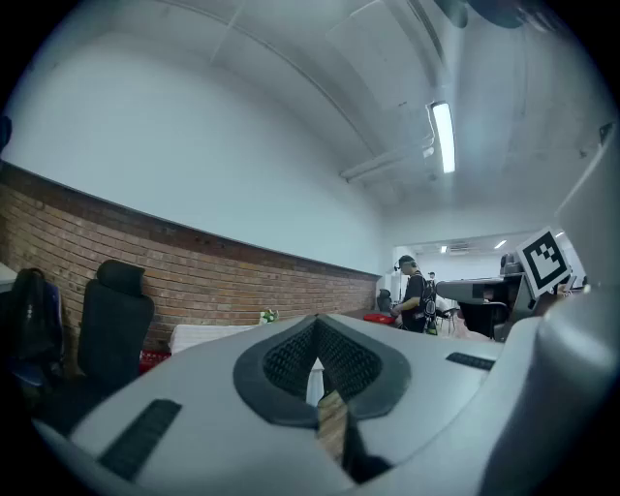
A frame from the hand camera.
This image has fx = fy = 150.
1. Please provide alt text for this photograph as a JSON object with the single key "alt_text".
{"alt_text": "Fisheye view from a gripper with dark textured fingers, showing an indoor room with a partly brick wall, an office chair and a person standing in the background."}
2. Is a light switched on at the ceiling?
Yes, a bright elongated light is switched on at the ceiling.
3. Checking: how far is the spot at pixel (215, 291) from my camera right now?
~96 cm
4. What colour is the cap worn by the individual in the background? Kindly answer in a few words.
A dark colour
